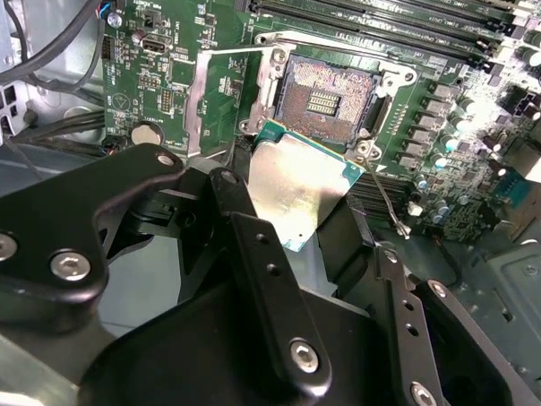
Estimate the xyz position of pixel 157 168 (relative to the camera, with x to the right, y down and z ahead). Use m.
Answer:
(-0.033, -0.010, 0.103)

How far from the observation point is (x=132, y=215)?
0.105 meters

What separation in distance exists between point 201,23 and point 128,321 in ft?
0.560

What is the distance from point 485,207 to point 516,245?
36 millimetres

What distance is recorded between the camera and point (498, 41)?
0.200 meters

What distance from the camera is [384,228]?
294 mm

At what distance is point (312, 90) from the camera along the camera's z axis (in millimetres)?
225

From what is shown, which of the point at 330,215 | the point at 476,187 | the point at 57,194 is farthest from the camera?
the point at 476,187

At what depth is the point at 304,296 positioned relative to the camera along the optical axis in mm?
88

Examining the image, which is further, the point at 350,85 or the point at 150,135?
the point at 150,135

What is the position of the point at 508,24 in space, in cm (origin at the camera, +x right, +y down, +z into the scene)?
(13.1, -9.8, 19.3)

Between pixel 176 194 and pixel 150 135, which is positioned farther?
pixel 150 135

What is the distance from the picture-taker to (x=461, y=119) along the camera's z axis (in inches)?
9.11

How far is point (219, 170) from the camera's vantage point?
0.118 metres

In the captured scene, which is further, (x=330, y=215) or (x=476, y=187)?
(x=476, y=187)

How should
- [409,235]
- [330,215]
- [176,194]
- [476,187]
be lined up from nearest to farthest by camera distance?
[176,194], [330,215], [476,187], [409,235]

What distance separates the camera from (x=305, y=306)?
0.075 metres

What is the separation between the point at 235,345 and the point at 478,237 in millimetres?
283

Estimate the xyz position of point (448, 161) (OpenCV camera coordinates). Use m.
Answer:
(0.129, -0.030, 0.257)

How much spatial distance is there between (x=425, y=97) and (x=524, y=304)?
14.2 cm

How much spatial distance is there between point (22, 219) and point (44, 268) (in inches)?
0.55

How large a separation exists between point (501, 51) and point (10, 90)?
306 millimetres

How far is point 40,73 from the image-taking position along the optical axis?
0.239 meters
